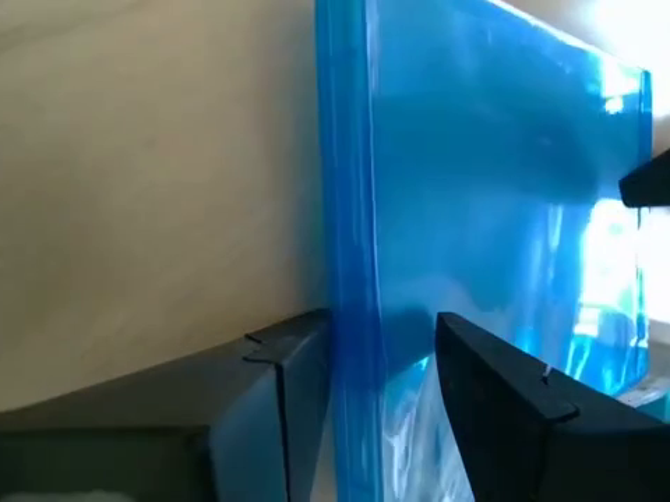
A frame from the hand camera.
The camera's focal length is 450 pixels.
Prompt: Which is nearest the camera out of pixel (450, 393) and pixel (60, 151)?
1) pixel (60, 151)
2) pixel (450, 393)
Response: 1

Prompt: Which is nearest the camera out of pixel (404, 126) and pixel (21, 236)?
1) pixel (21, 236)
2) pixel (404, 126)
Response: 1

Prompt: Which is nearest the camera out of pixel (486, 60) and pixel (532, 432)?
1) pixel (532, 432)
2) pixel (486, 60)
Response: 1

Prompt: What distance separates pixel (83, 208) from the camera?
1) 0.025 m
2) 0.042 m
3) 0.071 m
4) 0.015 m
Response: 3

